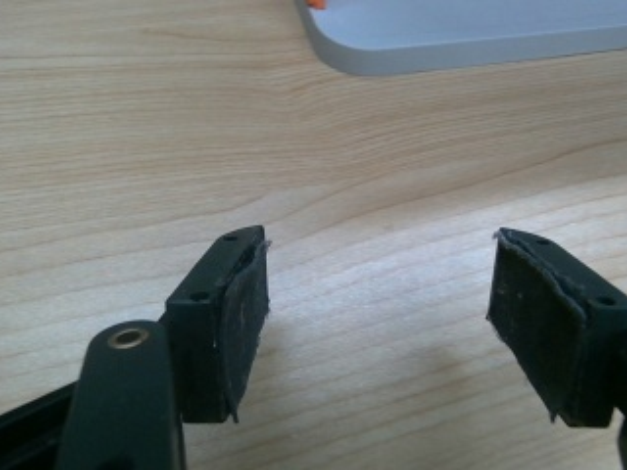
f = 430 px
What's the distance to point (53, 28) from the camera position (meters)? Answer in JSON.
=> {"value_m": 0.182}
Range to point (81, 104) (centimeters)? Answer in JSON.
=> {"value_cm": 15.9}
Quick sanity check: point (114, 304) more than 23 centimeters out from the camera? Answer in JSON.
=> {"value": false}
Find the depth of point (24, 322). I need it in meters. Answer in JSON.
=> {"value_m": 0.117}
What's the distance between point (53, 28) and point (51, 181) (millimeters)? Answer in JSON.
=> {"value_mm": 83}
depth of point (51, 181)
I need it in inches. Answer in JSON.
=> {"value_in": 5.5}
